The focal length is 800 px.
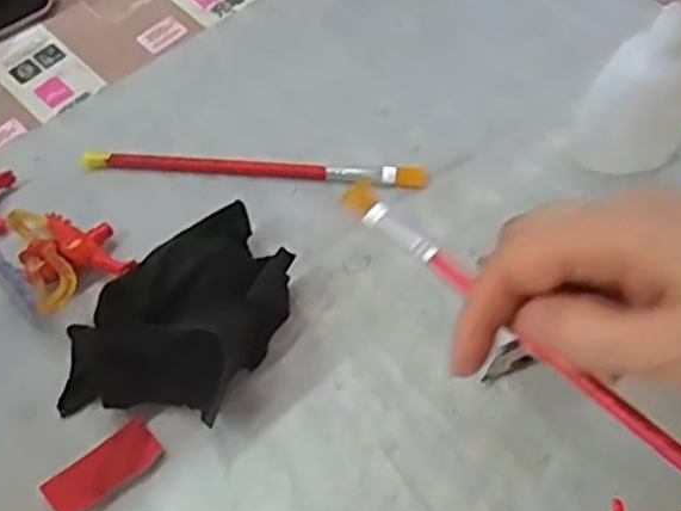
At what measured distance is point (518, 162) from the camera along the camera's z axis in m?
0.36

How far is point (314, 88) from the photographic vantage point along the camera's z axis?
39.4cm

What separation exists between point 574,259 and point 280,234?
146 mm

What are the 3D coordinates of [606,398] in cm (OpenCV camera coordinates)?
(8.2, 4.4, 24.6)

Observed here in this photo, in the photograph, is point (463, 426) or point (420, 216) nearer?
point (463, 426)

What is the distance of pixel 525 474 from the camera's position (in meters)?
0.29

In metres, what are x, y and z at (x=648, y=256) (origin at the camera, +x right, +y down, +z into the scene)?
(0.086, 0.000, 0.226)

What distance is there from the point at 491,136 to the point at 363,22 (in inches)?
3.79

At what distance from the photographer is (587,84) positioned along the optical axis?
0.39 meters

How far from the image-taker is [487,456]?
0.30 meters

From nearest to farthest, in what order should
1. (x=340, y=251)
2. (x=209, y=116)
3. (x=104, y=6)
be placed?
(x=340, y=251)
(x=209, y=116)
(x=104, y=6)

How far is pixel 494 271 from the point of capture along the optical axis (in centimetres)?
24.8

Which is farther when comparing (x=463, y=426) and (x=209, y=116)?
(x=209, y=116)

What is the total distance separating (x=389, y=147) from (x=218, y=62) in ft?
0.33

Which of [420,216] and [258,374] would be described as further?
[420,216]

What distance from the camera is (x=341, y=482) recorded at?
29.2 centimetres

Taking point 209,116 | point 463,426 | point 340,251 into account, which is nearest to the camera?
point 463,426

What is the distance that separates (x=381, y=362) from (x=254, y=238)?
7.8 centimetres

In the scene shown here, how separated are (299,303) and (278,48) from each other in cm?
14.5

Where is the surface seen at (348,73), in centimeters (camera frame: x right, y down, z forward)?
(0.4, -8.9, 39.9)

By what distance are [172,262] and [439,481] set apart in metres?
0.13

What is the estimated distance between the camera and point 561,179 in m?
0.36

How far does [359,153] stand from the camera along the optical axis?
373 mm
